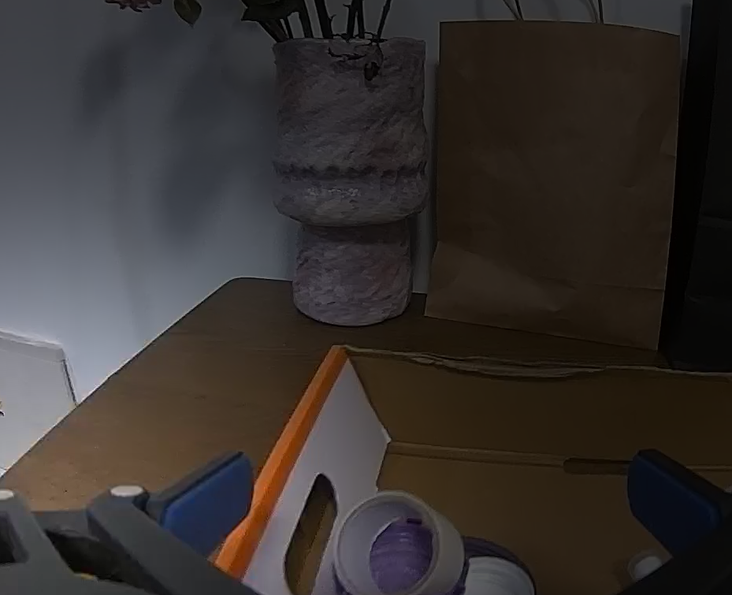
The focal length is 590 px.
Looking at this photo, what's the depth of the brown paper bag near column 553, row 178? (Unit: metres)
Approx. 0.467 m
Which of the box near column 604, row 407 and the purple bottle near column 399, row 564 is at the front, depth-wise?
The purple bottle
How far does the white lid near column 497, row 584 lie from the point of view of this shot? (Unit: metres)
Approx. 0.230 m
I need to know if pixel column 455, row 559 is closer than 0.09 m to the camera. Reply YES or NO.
NO
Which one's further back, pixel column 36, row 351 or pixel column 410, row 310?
Pixel column 36, row 351
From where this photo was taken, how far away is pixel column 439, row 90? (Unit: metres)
Approx. 0.502 m
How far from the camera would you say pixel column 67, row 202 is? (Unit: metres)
Approx. 0.725 m
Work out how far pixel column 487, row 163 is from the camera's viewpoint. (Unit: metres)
Approx. 0.493 m
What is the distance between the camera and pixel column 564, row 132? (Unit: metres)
Approx. 0.455 m
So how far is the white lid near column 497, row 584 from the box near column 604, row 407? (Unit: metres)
Approx. 0.134 m
